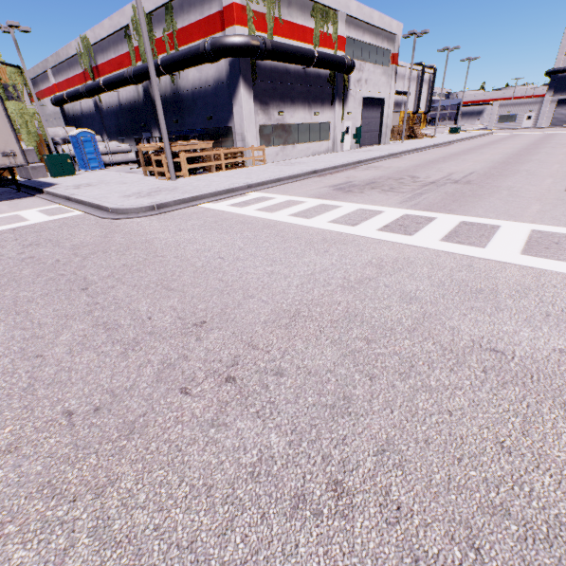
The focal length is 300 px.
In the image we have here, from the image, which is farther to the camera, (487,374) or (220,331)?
(220,331)

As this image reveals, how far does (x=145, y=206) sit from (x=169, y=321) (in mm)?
7205

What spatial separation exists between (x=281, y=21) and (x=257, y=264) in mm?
21814

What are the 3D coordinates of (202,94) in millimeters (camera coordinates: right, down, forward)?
(-5696, -13285, 21326)

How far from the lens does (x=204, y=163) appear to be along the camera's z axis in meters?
16.8

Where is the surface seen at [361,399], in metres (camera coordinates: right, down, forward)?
(0.73, 1.09, 2.84)

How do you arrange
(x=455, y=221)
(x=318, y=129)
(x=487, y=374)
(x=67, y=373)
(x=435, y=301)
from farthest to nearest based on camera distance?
(x=318, y=129) → (x=455, y=221) → (x=435, y=301) → (x=67, y=373) → (x=487, y=374)

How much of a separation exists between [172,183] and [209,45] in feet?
31.1

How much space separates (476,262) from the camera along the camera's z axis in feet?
18.0

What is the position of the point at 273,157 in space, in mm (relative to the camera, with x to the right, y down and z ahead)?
(-725, -9299, 22599)

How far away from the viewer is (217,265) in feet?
19.1

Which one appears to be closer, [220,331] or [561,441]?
[561,441]

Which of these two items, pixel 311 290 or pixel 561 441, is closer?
pixel 561 441

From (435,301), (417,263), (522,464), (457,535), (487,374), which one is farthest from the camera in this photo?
(417,263)

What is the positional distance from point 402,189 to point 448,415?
1079 cm

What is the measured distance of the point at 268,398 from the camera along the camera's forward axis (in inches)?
114

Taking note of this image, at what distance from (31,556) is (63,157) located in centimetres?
2362

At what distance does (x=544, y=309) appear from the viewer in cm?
405

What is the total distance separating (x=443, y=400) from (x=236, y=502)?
197 centimetres

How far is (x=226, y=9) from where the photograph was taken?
17.4 m

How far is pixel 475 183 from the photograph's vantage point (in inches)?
478

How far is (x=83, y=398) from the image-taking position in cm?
297

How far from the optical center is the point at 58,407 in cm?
288
